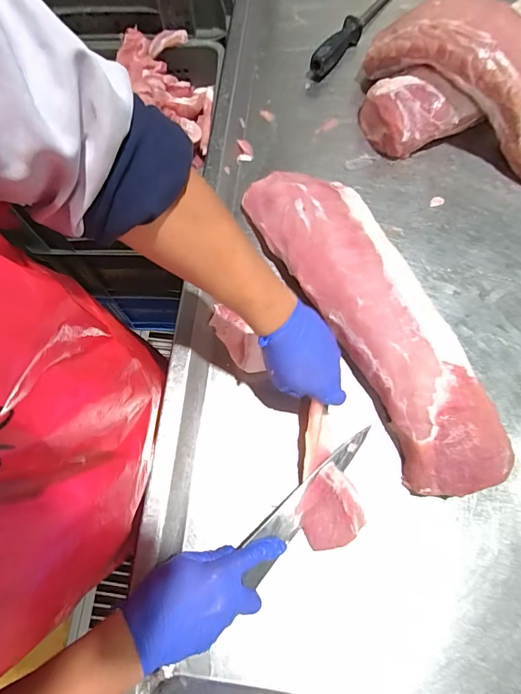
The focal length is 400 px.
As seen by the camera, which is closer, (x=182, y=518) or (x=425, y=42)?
(x=182, y=518)

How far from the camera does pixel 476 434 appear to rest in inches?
17.99

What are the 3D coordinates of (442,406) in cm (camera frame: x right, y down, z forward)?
(20.7, 6.9, 46.8)

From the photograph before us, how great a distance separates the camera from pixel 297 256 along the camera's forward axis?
0.542m

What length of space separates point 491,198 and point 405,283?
252 mm

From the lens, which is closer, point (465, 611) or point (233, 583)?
point (233, 583)

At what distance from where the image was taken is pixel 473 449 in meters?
0.452

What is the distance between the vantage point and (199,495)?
648mm

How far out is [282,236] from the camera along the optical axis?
1.838 ft

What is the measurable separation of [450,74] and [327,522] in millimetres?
641

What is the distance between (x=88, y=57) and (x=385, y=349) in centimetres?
39.5

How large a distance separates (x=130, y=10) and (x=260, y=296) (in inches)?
32.57

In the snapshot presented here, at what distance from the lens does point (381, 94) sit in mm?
648

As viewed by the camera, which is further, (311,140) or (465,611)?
(311,140)

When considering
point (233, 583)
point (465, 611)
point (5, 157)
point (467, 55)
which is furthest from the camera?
point (467, 55)

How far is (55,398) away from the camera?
0.802 ft

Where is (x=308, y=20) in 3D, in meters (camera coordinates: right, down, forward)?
(0.085, -0.602, 0.778)

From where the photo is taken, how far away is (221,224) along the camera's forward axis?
0.348m

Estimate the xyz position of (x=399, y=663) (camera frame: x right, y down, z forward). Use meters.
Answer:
(0.150, 0.344, 0.424)

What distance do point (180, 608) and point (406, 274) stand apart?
460 millimetres

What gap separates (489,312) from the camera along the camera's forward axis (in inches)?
22.48

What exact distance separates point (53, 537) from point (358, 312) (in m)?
0.397

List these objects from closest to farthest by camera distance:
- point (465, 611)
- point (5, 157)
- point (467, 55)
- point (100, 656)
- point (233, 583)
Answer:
point (5, 157) → point (100, 656) → point (233, 583) → point (465, 611) → point (467, 55)
